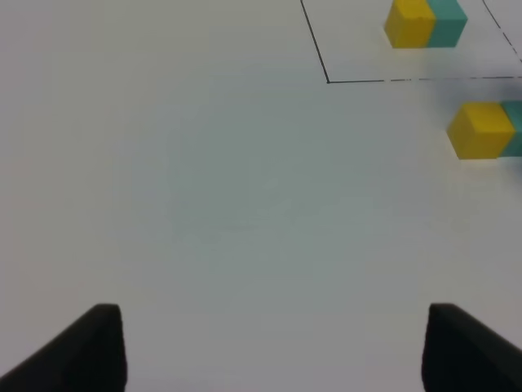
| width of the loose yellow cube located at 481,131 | 6.1 centimetres |
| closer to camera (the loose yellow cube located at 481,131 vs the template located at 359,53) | The loose yellow cube |
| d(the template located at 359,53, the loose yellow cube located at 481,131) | 18.1 centimetres |
